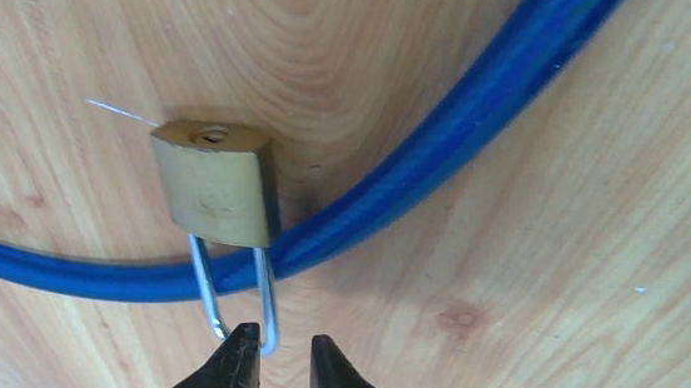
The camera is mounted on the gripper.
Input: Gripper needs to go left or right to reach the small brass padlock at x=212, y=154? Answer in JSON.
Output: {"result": "left"}
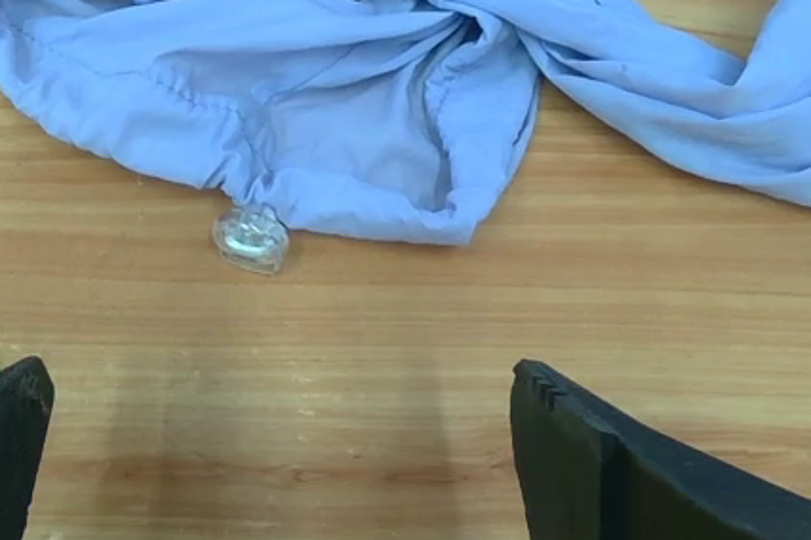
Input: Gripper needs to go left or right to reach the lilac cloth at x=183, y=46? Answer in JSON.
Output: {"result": "left"}
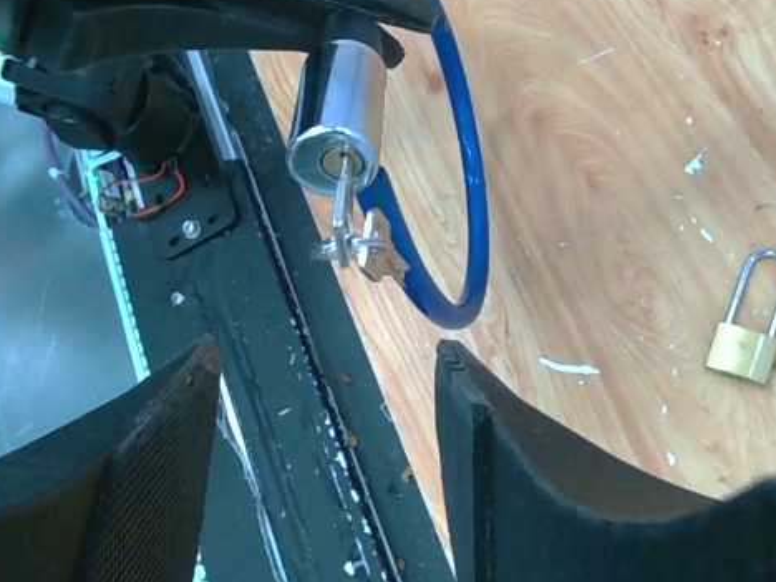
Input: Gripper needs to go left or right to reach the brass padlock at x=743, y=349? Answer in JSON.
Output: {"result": "right"}
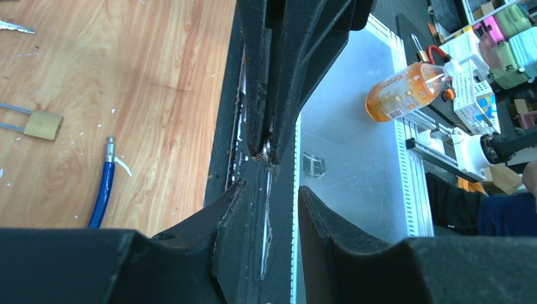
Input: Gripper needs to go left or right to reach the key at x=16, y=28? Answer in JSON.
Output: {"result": "left"}
